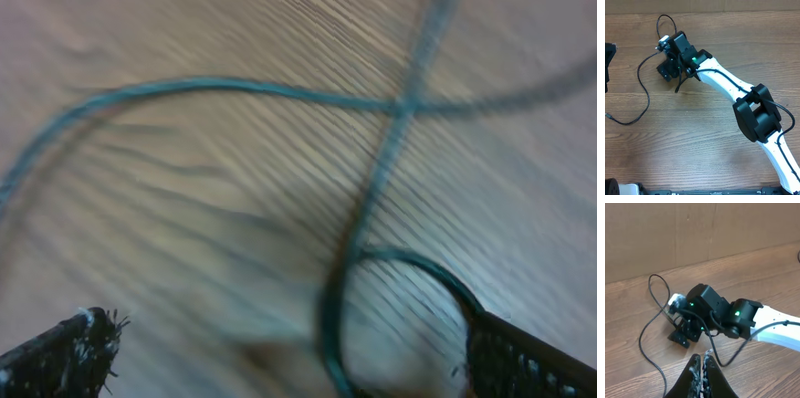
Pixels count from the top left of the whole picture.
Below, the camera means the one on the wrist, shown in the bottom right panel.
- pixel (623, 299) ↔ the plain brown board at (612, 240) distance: 215 mm
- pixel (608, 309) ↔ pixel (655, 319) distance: 174 mm
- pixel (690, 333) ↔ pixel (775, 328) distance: 234 mm
